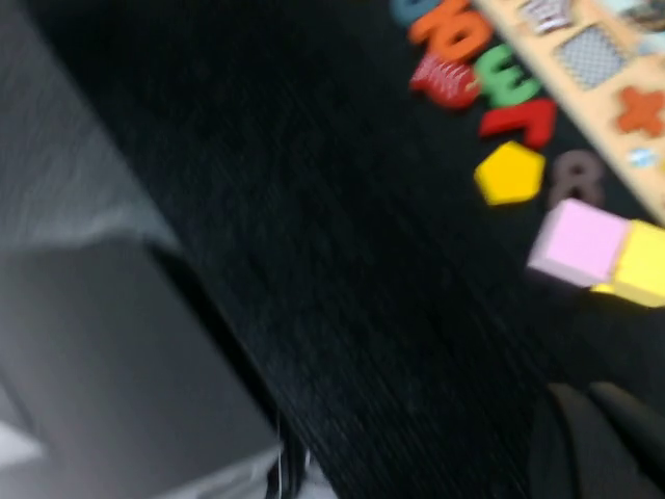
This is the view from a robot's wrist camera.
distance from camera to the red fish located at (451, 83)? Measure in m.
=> 0.388 meters
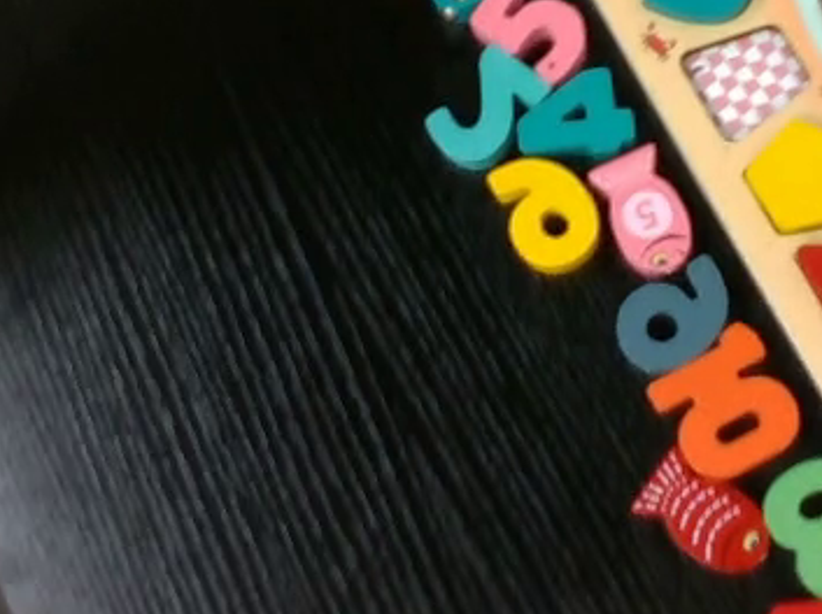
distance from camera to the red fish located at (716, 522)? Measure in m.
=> 0.416 meters
